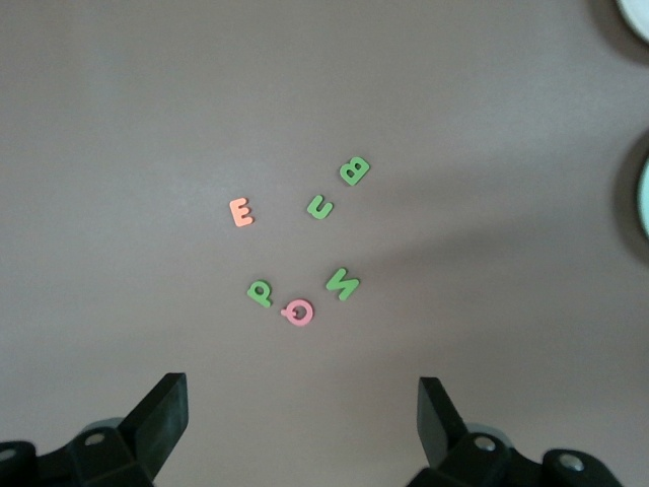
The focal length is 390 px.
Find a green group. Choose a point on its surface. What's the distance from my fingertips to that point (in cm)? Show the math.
Where the fingertips would meet: at (303, 396), depth: about 16.4 cm
Green group: at (343, 284), depth: about 47.8 cm
Ahead = object depth - fingertip depth = 47.8 - 16.4 = 31.4 cm
Right of the fingertips: about 2.9 cm
Down from the fingertips: about -1.8 cm
Total distance = sqrt(ahead^2 + right^2 + down^2) = sqrt(31.4^2 + 2.9^2 + (-1.8)^2) = 31.6 cm
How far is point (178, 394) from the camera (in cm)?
14.7
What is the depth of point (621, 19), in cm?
43.7
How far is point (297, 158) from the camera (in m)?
0.462
